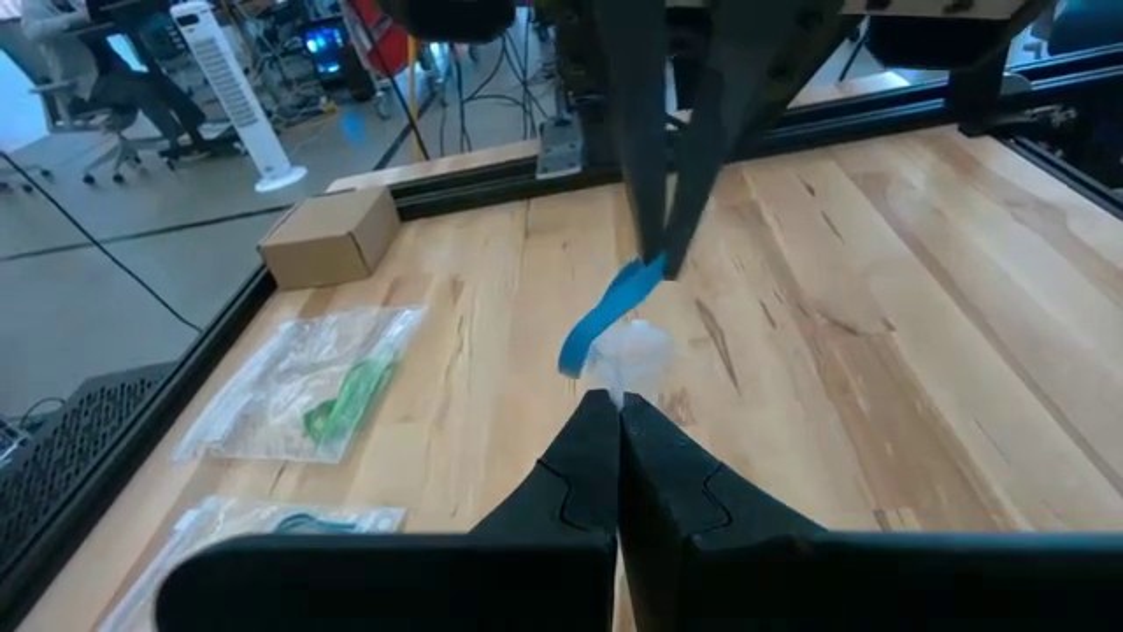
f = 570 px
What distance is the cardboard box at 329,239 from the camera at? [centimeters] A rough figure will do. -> approximately 55 centimeters
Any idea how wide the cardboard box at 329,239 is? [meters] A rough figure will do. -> approximately 0.14 meters
